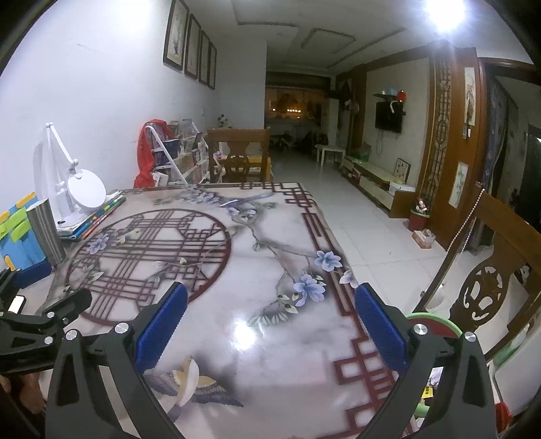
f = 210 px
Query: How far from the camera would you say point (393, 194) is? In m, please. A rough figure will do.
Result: Around 2.26 m.
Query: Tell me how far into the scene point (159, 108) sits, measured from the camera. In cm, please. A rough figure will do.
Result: Around 118 cm.
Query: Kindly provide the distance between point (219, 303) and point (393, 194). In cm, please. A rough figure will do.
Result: Around 259 cm.
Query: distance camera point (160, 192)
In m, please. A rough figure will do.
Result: Around 0.73 m.
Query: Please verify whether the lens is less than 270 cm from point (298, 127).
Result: Nope.
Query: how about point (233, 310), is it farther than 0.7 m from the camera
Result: Nope.
